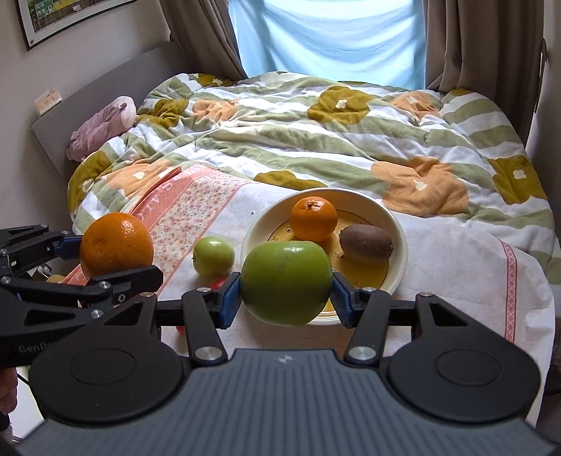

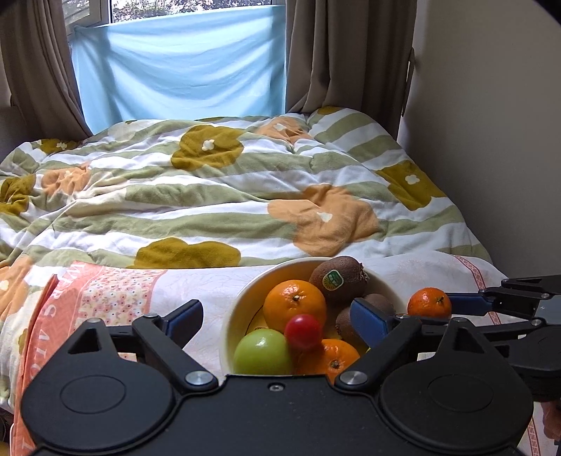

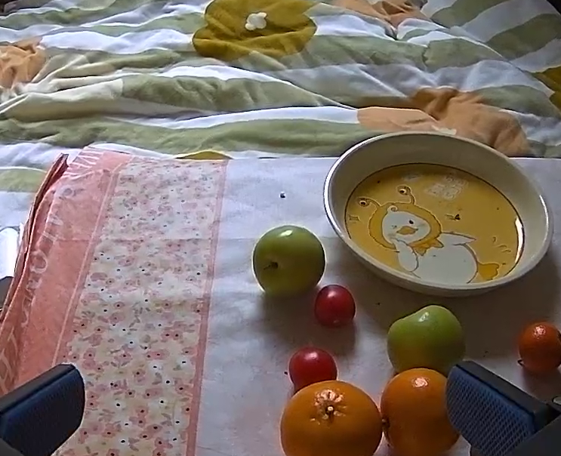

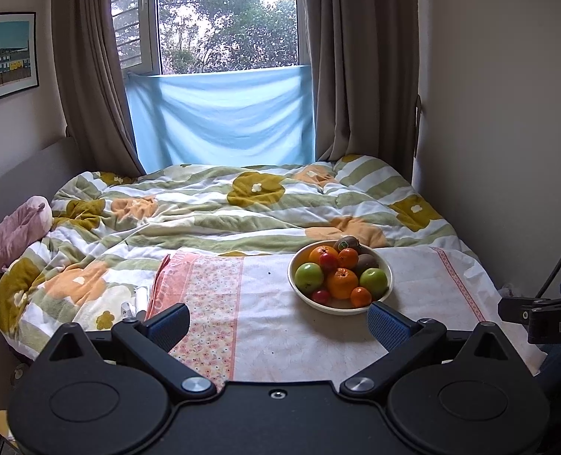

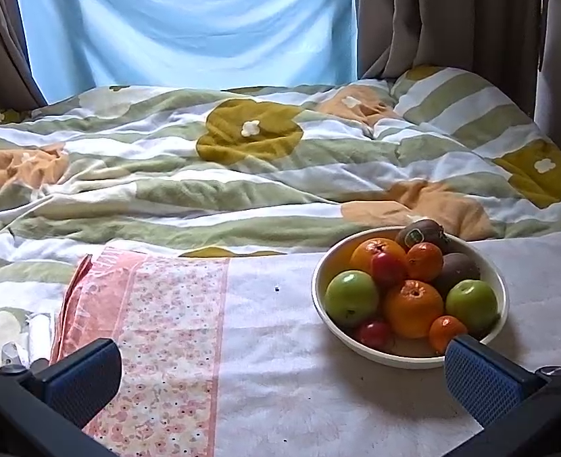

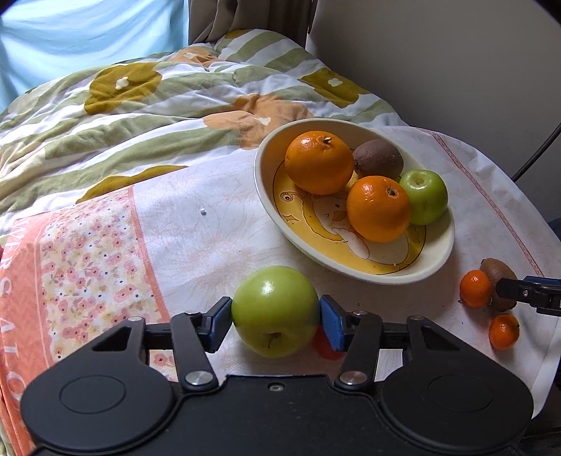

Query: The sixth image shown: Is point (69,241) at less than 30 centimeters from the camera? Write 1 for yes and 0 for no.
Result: 1
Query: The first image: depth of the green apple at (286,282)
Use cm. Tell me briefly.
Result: Looks like 11.4 centimeters.
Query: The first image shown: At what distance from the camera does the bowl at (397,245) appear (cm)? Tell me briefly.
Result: Looks like 28.8 centimeters.
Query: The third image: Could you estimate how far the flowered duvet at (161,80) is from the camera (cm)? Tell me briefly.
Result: About 98.0 centimeters from the camera.
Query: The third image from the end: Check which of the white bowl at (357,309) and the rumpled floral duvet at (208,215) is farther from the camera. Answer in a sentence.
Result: It's the rumpled floral duvet.
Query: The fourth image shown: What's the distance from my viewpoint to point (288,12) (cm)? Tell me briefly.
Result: Approximately 127.9 centimeters.
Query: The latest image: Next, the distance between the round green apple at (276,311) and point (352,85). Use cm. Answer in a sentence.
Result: That's roughly 86.9 centimeters.
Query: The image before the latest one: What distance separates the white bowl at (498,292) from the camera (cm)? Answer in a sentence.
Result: I'd say 47.4 centimeters.
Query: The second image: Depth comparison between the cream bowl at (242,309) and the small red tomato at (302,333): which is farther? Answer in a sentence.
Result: The cream bowl is further.
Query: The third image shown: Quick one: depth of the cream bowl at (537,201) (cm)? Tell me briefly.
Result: Roughly 46.5 centimeters from the viewpoint.
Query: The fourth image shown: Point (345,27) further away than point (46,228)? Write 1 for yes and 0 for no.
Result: 1
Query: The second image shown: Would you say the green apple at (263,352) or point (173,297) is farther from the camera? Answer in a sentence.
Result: Point (173,297) is more distant.
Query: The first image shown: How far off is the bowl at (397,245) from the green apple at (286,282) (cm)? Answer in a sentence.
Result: I get 22.0 centimeters.
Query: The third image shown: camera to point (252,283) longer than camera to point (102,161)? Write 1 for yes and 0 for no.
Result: 0
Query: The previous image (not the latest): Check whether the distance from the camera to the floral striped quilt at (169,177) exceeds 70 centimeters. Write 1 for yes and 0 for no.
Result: 1
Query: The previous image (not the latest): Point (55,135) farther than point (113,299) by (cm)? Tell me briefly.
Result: by 75.5 centimeters
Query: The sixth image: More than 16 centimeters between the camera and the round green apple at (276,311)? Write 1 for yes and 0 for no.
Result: 0
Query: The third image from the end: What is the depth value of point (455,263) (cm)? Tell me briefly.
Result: Somewhere near 53.6 centimeters.
